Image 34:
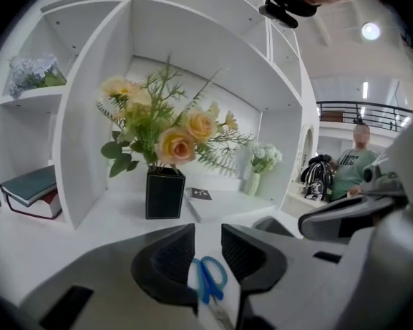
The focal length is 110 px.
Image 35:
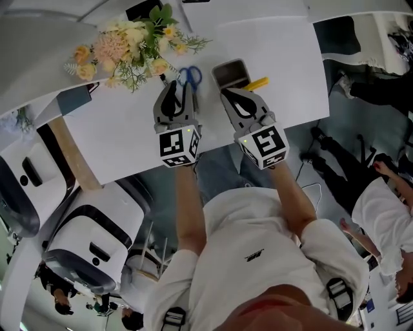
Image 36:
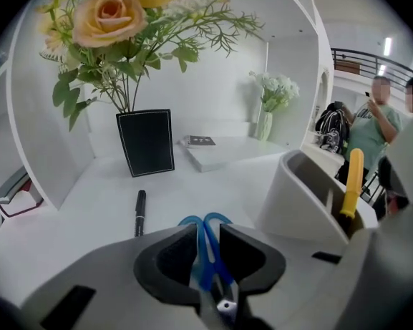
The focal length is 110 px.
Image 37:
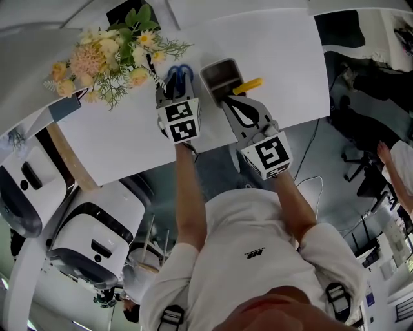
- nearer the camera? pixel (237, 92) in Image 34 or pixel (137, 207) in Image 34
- Pretty sure it's pixel (137, 207) in Image 34.
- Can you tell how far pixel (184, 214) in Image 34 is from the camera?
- Pixel (184, 214) in Image 34 sits about 290 millimeters away.
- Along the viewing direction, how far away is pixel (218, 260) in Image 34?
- I'd say 159 millimeters.
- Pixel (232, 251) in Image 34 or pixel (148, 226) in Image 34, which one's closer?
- Pixel (232, 251) in Image 34, by the look of it.
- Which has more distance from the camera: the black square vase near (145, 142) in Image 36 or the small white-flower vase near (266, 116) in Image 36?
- The small white-flower vase, it's more distant.
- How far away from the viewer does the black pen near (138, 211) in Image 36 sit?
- Around 116 millimeters.
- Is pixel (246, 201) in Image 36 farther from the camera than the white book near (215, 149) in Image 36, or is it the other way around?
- That would be the white book near (215, 149) in Image 36.
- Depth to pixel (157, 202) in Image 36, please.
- 145 millimeters from the camera.
